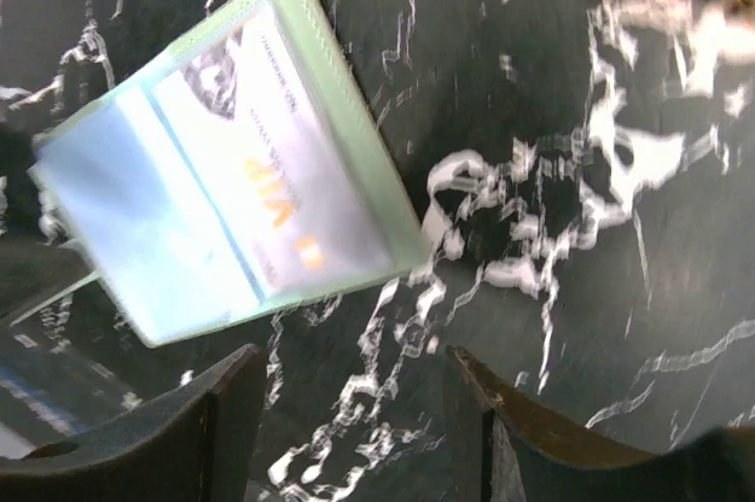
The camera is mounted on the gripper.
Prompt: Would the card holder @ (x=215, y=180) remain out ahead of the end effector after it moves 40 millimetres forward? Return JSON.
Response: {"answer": true}

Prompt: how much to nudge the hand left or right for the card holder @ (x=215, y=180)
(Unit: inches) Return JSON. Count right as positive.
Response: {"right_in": -2.0}

